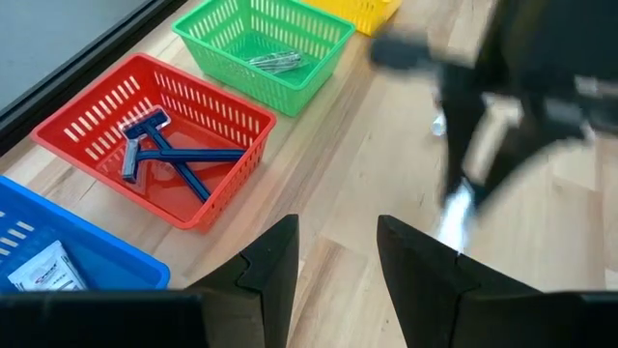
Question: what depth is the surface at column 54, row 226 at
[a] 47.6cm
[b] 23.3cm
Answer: b

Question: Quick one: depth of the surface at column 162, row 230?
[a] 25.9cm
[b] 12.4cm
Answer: a

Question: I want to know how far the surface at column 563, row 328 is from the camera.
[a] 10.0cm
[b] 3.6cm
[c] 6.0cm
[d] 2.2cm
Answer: b

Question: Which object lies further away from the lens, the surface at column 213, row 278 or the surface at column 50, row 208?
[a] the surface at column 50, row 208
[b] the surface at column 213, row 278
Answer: a

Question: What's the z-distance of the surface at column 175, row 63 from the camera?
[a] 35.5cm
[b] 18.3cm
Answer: a

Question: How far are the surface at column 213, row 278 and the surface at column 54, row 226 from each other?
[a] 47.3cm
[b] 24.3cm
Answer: b

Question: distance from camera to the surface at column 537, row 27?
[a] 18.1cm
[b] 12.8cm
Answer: b

